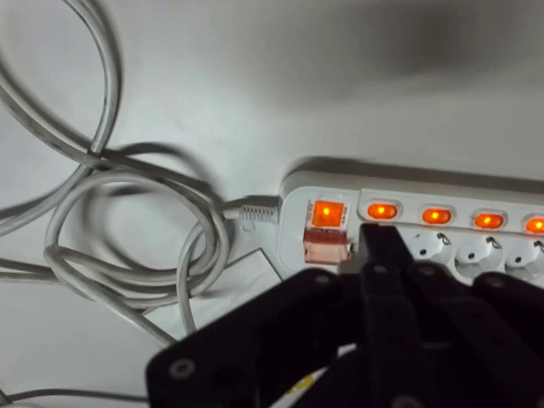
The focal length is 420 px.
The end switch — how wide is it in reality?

2.3 cm.

